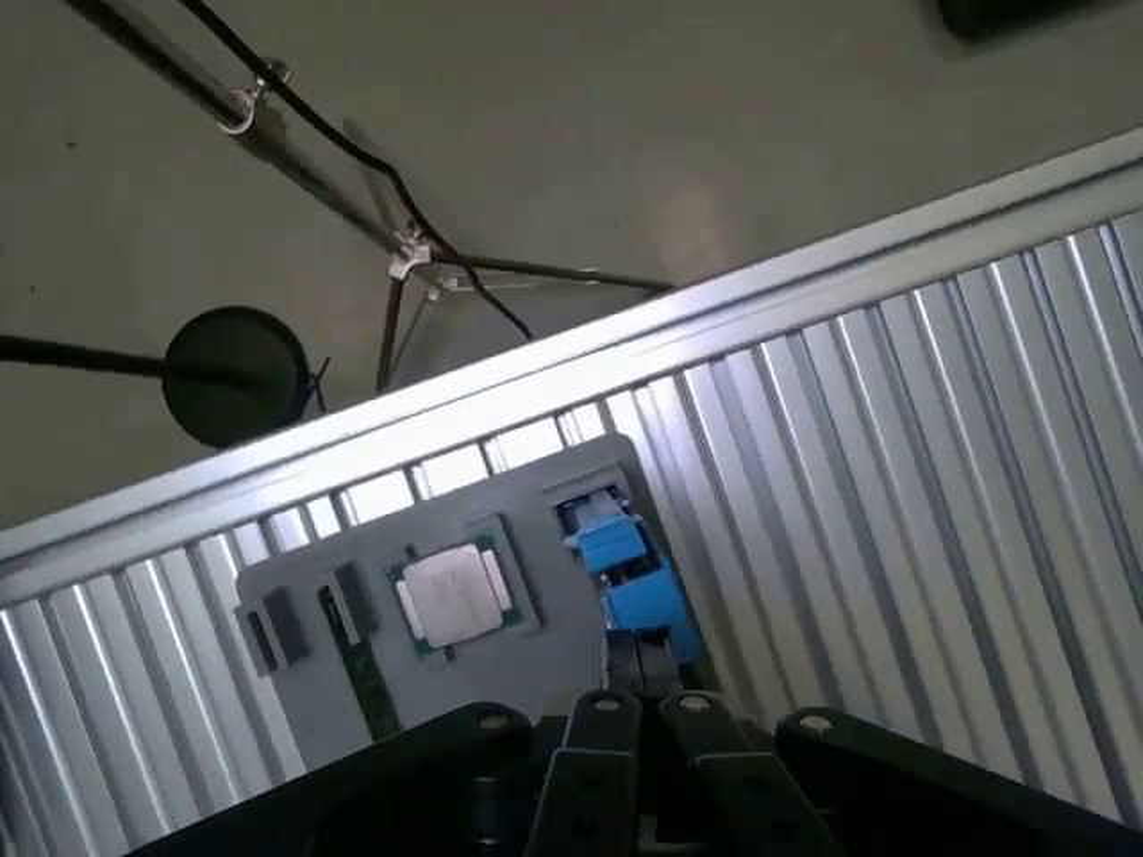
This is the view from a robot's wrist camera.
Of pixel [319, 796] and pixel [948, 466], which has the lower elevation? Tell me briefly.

Pixel [948, 466] is lower.

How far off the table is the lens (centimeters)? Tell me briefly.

The camera is at 34.8 cm.

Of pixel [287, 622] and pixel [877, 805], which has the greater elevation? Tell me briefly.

It's pixel [877, 805].

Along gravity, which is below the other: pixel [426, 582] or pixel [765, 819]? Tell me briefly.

Pixel [426, 582] is lower.

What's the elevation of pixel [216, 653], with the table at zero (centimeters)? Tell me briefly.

It's 0.0 cm up.

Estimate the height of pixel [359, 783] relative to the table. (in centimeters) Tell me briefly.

It's 25.4 cm up.

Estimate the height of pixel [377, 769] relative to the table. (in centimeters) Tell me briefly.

Its height is 25.1 cm.

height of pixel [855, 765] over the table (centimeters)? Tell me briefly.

Its height is 24.4 cm.

